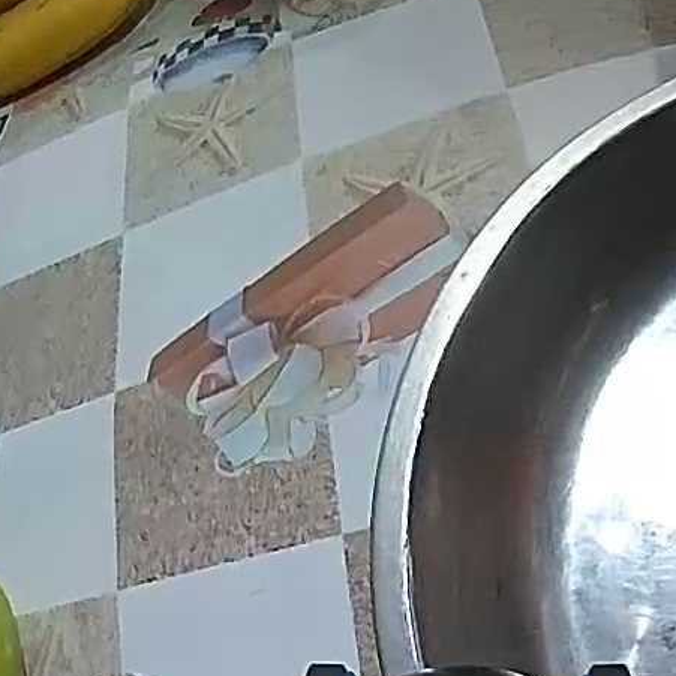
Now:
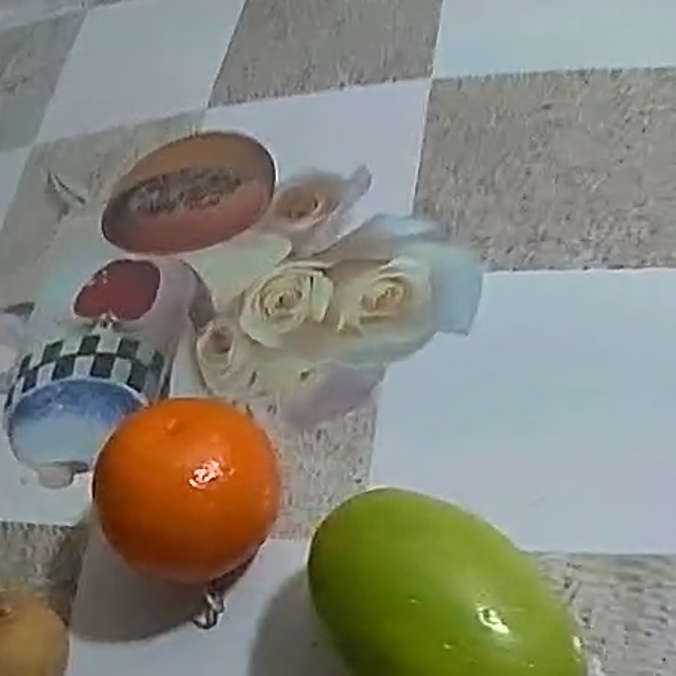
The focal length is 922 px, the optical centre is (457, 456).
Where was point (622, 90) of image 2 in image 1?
[80, 269]
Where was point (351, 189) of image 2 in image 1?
out of view
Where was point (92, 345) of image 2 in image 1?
out of view
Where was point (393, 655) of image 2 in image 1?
out of view
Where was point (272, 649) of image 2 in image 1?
out of view
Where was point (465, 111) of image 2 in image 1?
out of view
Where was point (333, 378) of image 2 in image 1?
out of view
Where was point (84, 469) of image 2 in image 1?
out of view
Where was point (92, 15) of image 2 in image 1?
out of view
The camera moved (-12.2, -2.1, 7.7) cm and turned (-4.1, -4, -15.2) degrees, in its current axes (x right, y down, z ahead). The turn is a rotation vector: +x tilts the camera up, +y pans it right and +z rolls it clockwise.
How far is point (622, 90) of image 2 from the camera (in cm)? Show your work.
Match in image 1: (80, 269)
Lens distortion: too large to triangulate
Estimated depth ≈ 20.6 cm
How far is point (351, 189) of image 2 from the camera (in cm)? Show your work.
Match in image 1: out of view, so can't triangulate
Estimated depth ≈ 21.4 cm
